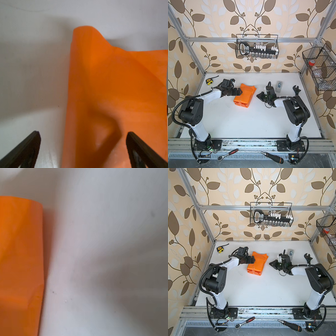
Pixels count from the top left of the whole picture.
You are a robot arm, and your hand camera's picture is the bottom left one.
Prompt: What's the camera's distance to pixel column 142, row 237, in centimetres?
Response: Approx. 11.0 centimetres

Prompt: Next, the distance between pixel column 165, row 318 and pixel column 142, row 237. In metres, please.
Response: Approx. 0.043 metres

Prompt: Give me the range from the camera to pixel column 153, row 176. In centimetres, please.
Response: Approx. 10.8 centimetres

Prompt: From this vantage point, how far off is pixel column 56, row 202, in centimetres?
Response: Approx. 15.0 centimetres

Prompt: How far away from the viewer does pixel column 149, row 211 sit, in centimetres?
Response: Approx. 10.8 centimetres

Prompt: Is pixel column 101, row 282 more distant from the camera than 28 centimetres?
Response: No

